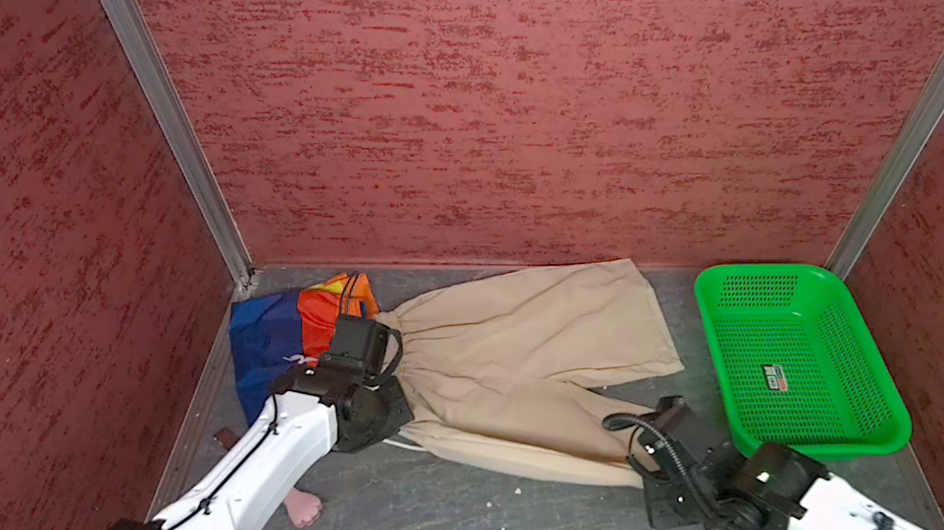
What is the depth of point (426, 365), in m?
1.049
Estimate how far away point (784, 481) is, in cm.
54.0
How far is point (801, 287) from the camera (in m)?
1.133
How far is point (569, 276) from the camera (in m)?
1.205
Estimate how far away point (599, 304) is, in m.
1.179
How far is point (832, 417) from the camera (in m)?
1.027
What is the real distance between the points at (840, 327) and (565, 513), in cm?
58.2
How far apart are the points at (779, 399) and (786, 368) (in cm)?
6.8
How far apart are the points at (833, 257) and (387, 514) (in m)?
0.989
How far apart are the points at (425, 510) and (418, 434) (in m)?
0.134
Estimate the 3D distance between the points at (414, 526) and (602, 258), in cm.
64.6
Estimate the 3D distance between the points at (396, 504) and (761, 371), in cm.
65.6
